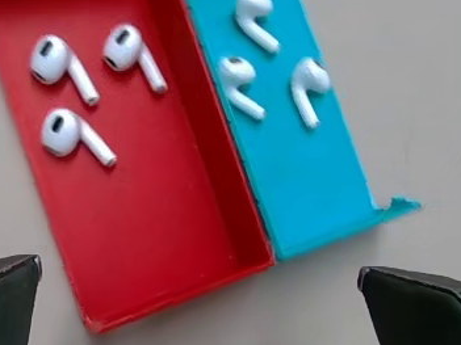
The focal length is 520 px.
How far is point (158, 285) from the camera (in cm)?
21.4
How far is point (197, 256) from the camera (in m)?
0.220
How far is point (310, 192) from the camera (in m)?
0.235
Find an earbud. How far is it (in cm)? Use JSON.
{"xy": [51, 58], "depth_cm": 20.4}
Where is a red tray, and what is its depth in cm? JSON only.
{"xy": [156, 231], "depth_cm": 21.7}
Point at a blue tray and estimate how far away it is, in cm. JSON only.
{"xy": [306, 173], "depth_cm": 23.7}
